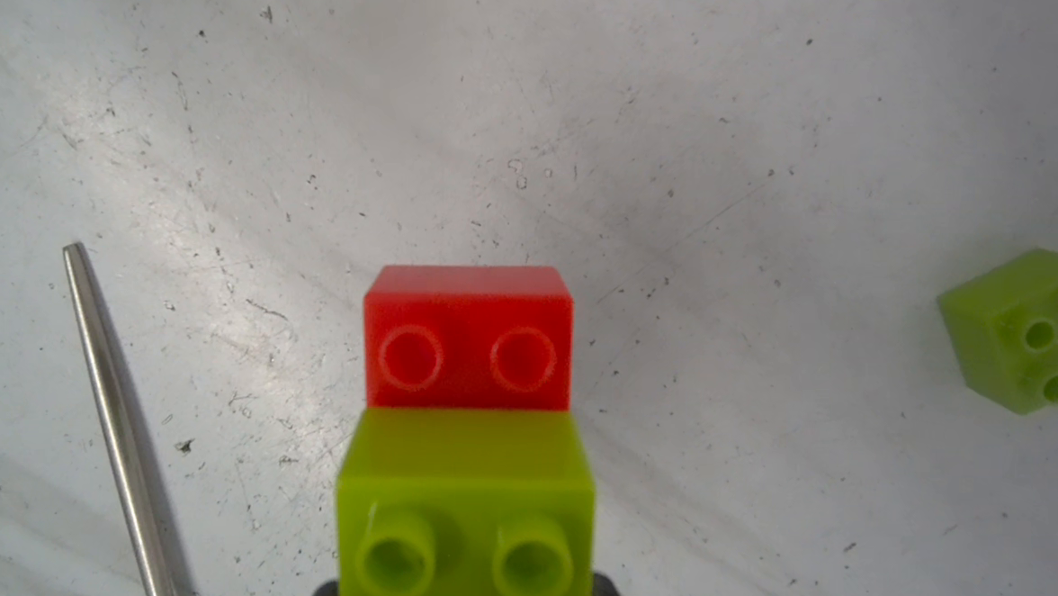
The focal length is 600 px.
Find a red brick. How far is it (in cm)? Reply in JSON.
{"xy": [468, 338], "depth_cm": 9.3}
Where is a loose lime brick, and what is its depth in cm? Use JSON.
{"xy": [1037, 328], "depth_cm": 16.5}
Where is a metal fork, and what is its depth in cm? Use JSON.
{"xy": [126, 458], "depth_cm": 19.6}
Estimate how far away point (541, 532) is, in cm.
7.5
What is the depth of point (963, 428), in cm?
19.2
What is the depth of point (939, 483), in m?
0.196
